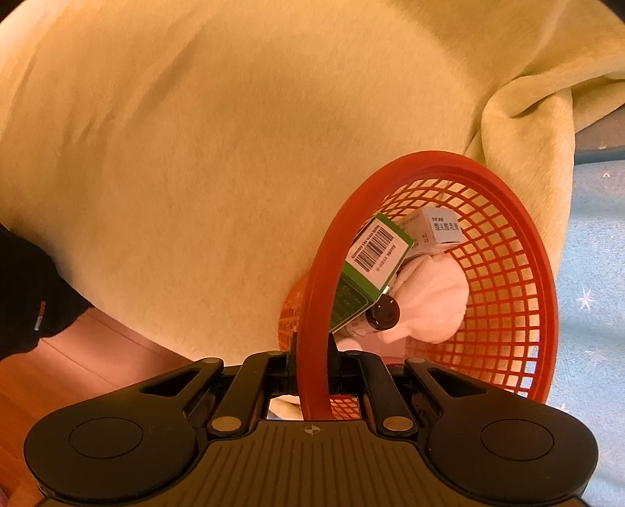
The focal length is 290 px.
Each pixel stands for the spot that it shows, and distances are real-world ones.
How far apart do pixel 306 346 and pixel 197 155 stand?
0.584 ft

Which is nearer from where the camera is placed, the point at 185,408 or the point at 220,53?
the point at 185,408

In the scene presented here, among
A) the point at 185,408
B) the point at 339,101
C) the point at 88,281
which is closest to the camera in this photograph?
the point at 185,408

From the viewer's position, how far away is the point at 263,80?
205 millimetres

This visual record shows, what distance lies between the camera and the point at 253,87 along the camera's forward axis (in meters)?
0.203

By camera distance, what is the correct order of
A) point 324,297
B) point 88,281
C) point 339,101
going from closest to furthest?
point 324,297 → point 88,281 → point 339,101

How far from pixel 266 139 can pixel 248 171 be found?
0.101ft

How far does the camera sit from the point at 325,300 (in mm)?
94

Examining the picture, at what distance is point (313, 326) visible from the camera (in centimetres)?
9.0

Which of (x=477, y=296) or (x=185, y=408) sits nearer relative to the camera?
(x=185, y=408)

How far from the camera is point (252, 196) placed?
21.2 cm

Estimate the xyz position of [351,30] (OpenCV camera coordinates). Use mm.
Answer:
(33, -247, 226)

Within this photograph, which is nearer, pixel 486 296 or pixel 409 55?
pixel 486 296

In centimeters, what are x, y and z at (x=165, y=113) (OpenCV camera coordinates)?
(-12.4, -12.0, 18.2)

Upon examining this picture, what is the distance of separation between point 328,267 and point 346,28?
0.281 meters

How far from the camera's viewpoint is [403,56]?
0.248m

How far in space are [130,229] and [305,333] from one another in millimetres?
175

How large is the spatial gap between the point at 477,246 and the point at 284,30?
0.260 m

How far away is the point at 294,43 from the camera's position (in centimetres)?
21.0

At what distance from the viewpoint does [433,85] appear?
26.2 centimetres

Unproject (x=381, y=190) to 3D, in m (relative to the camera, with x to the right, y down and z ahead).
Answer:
(0.024, -0.028, 0.108)

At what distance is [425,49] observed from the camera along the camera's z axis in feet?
0.844

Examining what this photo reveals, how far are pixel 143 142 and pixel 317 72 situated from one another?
0.537 feet
